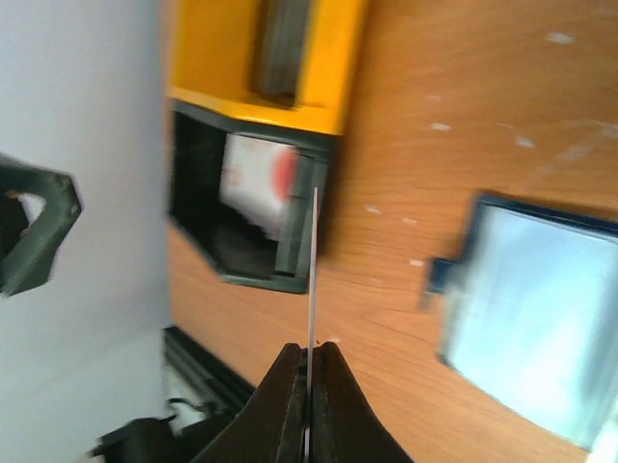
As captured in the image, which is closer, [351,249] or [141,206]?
[351,249]

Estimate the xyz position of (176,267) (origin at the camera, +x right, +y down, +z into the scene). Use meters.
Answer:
(-0.217, 0.062, 0.619)

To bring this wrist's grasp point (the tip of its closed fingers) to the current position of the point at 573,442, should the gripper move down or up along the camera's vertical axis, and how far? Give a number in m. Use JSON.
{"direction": "down", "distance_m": 0.063}

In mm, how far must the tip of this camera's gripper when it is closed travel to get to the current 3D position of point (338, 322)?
215

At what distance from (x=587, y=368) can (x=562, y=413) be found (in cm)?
2.6

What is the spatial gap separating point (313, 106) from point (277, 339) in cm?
23.7

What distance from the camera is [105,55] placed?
24.28 inches

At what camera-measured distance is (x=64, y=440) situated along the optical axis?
2.066ft

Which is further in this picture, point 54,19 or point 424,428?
point 54,19

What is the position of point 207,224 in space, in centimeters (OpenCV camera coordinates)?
(-9.8, -0.5, 36.7)

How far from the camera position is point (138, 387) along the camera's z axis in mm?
695

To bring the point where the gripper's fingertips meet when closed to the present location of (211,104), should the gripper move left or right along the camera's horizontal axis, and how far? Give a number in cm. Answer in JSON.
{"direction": "left", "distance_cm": 7.3}

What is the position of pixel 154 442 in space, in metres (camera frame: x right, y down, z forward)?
(-0.163, 0.224, 0.393)

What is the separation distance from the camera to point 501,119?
0.631ft

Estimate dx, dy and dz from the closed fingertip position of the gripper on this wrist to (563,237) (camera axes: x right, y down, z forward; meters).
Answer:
(0.109, -0.029, 0.067)

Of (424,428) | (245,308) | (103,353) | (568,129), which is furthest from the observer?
(103,353)

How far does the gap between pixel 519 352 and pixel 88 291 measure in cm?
65.4

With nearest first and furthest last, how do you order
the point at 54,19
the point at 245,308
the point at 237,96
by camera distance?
the point at 237,96 < the point at 245,308 < the point at 54,19

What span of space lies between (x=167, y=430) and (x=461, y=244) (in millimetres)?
379

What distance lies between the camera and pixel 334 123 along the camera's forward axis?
24.6 centimetres

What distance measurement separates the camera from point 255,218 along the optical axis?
0.364 metres

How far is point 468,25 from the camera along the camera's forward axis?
0.664 feet

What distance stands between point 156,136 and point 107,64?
0.443 feet

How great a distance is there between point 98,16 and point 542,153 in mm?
694

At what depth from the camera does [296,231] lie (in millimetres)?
277

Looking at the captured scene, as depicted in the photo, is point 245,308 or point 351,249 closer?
point 351,249

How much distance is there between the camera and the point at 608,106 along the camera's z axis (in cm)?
15.8
